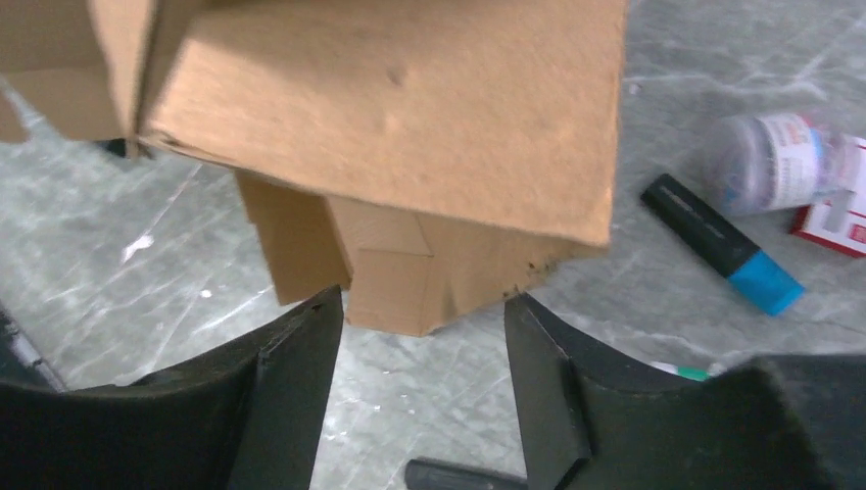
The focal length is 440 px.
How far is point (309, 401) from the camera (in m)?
0.105
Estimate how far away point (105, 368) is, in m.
0.355
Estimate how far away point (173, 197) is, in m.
0.376
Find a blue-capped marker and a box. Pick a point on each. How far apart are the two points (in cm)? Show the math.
Blue-capped marker: at (737, 259), depth: about 26.5 cm
Box: at (831, 219), depth: about 26.1 cm
Offset in the image plane: about 5.8 cm
Depth offset = 26.5 - 26.1 = 0.4 cm
Distance = sqrt(offset in the image plane^2 + depth offset^2) = sqrt(5.8^2 + 0.4^2) = 5.8 cm
